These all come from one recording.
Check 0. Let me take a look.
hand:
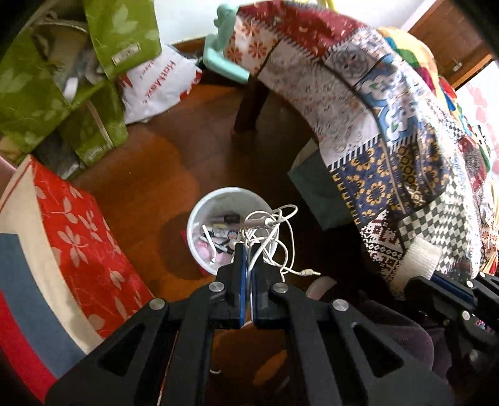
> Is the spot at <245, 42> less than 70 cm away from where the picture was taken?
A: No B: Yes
B
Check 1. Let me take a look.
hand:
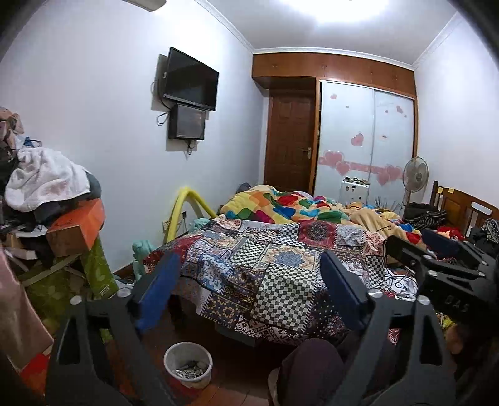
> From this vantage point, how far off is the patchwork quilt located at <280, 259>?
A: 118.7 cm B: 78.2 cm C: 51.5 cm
B
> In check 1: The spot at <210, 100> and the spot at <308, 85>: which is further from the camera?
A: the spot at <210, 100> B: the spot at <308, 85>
B
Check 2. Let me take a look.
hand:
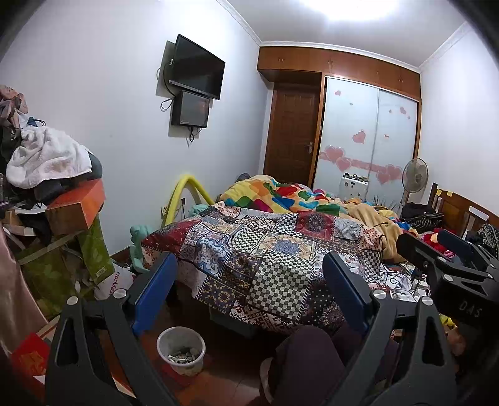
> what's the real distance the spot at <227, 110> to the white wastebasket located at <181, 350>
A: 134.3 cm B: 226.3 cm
B
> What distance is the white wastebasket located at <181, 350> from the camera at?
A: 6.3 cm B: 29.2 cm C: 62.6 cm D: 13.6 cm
C
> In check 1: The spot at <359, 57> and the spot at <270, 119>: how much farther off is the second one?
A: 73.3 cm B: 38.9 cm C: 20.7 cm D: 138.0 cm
D
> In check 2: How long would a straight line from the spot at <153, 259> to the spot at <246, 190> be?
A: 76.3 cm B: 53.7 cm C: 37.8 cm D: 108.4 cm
A
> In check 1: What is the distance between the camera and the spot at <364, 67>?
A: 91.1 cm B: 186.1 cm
B
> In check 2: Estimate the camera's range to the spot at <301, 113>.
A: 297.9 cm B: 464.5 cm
A
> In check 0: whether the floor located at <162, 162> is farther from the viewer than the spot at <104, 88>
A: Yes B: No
A
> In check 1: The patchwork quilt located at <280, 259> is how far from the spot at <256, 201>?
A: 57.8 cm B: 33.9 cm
A
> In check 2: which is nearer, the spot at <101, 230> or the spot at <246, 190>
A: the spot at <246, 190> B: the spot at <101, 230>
B
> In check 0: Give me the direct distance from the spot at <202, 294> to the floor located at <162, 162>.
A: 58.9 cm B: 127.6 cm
A
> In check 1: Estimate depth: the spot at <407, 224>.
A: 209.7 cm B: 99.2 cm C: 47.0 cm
B
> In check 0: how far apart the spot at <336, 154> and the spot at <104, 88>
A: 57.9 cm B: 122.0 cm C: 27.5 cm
A
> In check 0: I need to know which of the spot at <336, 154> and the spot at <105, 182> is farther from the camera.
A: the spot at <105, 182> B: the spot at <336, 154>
A
